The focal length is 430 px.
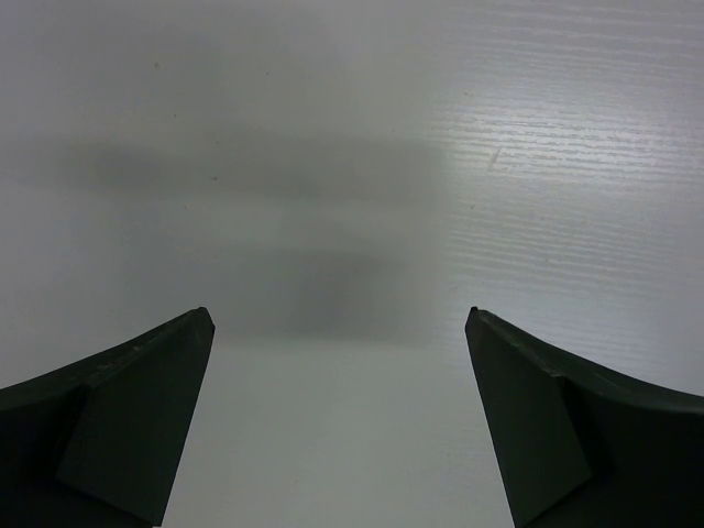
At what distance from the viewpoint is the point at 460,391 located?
0.748ft

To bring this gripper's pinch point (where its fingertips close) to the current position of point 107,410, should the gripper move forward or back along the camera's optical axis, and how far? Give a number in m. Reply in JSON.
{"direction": "back", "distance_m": 0.063}

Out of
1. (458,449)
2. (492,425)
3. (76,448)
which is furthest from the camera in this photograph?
(458,449)

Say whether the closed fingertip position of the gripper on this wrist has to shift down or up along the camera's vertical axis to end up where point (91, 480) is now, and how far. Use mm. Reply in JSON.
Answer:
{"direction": "down", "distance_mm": 23}

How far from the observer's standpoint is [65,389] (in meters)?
0.078

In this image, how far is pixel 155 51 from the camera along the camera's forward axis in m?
0.181

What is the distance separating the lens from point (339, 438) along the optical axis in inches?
9.54

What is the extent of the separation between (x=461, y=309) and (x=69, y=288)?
20.0 centimetres

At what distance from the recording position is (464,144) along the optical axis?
187 millimetres

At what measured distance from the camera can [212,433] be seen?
0.246m

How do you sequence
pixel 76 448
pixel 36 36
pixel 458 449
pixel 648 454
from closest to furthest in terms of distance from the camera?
pixel 648 454 → pixel 76 448 → pixel 36 36 → pixel 458 449

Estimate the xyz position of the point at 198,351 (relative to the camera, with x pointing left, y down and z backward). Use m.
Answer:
(0.050, 0.027, -0.136)

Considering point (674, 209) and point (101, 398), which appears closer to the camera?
point (101, 398)

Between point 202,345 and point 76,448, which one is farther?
point 202,345

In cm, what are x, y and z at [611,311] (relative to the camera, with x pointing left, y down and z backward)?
(-12.4, 2.3, -20.9)

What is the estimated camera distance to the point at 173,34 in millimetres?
179

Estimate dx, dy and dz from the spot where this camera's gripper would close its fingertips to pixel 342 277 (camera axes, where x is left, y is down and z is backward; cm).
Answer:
(0.0, -1.2, -6.1)

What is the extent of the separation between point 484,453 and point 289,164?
188 mm

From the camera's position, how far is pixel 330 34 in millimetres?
176

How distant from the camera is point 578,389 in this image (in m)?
0.076

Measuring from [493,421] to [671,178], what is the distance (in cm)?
14.5

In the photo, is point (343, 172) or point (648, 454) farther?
point (343, 172)

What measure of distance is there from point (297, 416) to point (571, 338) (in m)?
0.150

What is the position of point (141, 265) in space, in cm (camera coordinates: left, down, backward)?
(10.7, 0.1, -21.4)

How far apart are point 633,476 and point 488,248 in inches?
5.80

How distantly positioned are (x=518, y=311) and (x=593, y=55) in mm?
116

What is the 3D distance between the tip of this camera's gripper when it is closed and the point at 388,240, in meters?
0.065
